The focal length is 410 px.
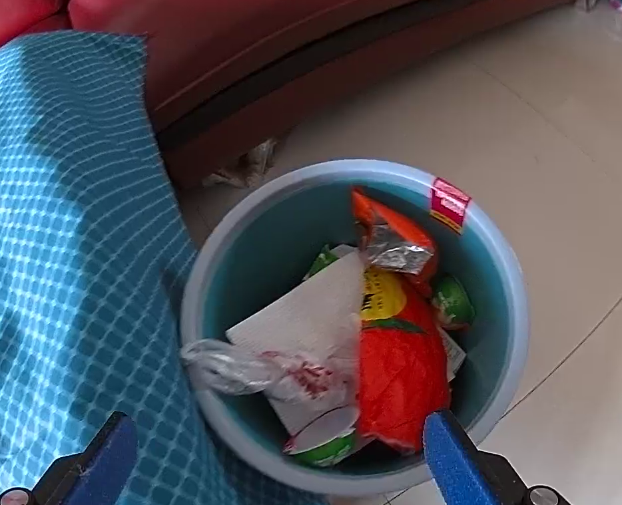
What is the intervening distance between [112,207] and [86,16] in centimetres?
60.9

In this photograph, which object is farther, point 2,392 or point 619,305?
point 619,305

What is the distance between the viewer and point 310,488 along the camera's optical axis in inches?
8.23

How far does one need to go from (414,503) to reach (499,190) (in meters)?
0.598

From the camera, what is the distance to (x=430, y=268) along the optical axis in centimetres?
29.5

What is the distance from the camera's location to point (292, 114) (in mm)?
730

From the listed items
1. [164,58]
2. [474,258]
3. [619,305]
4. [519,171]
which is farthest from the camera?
[519,171]

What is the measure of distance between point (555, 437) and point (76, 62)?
2.877 ft

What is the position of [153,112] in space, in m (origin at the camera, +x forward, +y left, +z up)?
(0.516, 0.212, 0.200)

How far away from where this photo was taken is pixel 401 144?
834 millimetres

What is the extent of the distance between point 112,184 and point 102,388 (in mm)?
168

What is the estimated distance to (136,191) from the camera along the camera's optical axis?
32.9 cm

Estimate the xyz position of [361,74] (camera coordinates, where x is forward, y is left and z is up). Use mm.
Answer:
(734, -100, 344)

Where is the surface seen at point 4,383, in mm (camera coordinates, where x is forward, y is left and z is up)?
(201, 198, -79)

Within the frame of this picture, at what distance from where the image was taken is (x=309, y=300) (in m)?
0.305

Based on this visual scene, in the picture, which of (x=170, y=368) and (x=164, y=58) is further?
(x=164, y=58)

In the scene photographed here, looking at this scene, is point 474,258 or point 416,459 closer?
point 416,459

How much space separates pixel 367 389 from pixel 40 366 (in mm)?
208

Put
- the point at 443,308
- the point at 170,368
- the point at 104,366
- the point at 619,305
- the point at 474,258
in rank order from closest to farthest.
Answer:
the point at 104,366 < the point at 170,368 < the point at 474,258 < the point at 443,308 < the point at 619,305

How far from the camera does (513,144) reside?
79.9 centimetres

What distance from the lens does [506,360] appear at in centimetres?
23.0

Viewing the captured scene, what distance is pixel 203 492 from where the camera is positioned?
0.586 feet

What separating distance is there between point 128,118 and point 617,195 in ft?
3.017
